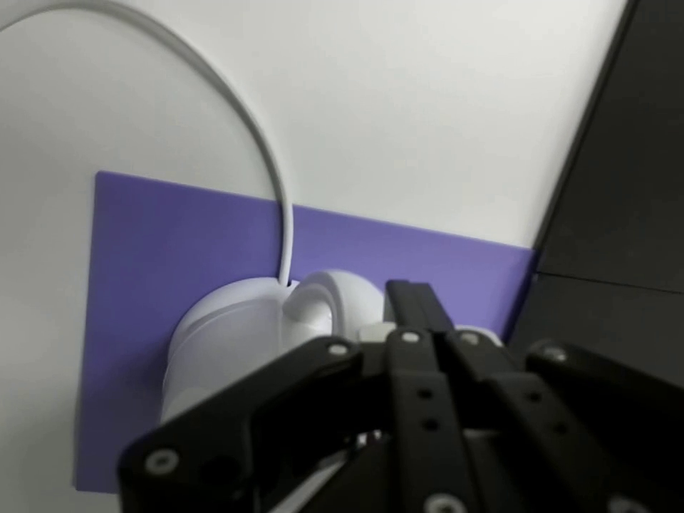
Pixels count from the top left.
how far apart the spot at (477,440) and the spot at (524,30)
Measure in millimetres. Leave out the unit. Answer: 284
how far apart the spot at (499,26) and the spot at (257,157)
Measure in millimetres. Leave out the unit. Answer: 161
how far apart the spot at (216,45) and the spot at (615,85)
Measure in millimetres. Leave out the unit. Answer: 242
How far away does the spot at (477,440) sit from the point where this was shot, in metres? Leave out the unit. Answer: 0.096
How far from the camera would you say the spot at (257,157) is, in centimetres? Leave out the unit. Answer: 31.8
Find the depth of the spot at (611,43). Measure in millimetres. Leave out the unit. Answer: 322
